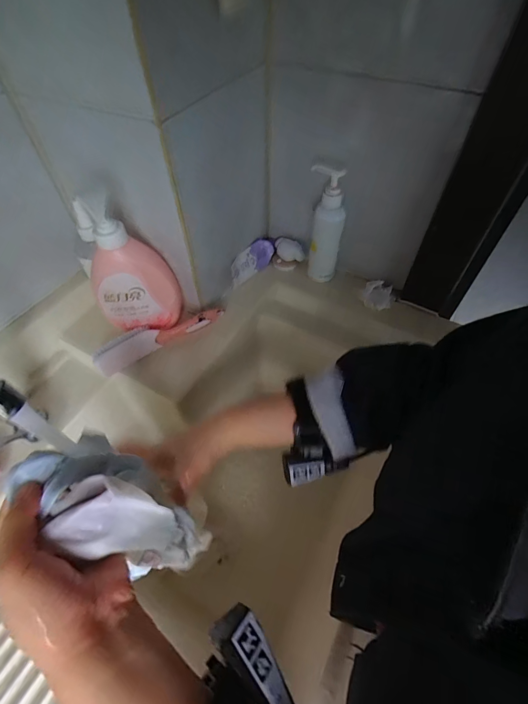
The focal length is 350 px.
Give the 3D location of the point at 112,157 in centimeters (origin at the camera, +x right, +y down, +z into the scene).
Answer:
(-17.7, -22.7, 40.5)

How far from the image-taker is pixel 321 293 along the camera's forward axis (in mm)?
567

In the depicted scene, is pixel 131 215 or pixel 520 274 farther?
pixel 520 274

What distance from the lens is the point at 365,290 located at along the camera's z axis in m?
0.541

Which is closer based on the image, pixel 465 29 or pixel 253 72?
pixel 465 29

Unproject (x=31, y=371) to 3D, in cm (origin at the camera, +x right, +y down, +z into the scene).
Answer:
(-33.6, 2.9, 50.0)

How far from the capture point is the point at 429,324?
0.529 m

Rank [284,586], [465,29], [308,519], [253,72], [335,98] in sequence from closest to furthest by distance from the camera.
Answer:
[465,29] < [253,72] < [335,98] < [284,586] < [308,519]

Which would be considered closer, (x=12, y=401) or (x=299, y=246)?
(x=12, y=401)

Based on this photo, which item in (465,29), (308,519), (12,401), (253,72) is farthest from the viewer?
(308,519)

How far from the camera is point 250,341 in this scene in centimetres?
59.1

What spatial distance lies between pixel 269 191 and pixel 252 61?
195mm

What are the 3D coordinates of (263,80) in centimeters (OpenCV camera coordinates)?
(0.0, -33.6, 43.0)

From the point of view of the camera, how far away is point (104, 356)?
0.464 meters

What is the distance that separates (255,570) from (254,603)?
0.042m

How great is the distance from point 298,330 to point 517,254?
35.6 cm

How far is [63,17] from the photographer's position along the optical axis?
0.304 meters

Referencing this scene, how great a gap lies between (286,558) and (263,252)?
19.98 inches

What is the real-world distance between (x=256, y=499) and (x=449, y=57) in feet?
2.209

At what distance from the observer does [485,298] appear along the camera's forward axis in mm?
598

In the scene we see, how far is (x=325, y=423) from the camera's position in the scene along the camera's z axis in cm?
33.4

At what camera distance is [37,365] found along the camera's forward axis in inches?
19.87

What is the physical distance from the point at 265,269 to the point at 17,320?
38.5 centimetres
